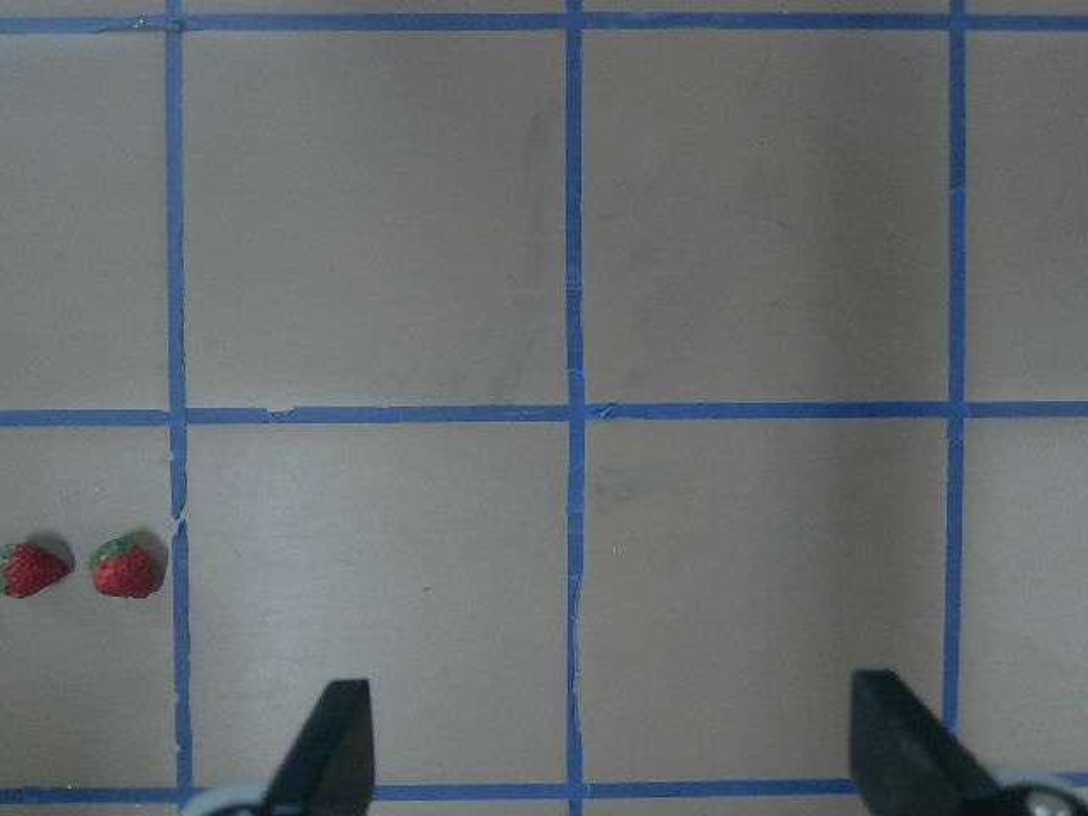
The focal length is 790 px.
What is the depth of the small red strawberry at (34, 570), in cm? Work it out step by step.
True size: about 2.7 cm
Opposite edges: (34, 546), (34, 592)
Size in pixels = 592 - 546 = 46 px
Distance from the camera = focal length * true size / size in pixels = 790 * 2.7 / 46 = 46.4 cm
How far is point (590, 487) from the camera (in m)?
0.492
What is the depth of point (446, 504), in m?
0.490
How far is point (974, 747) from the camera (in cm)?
50.2
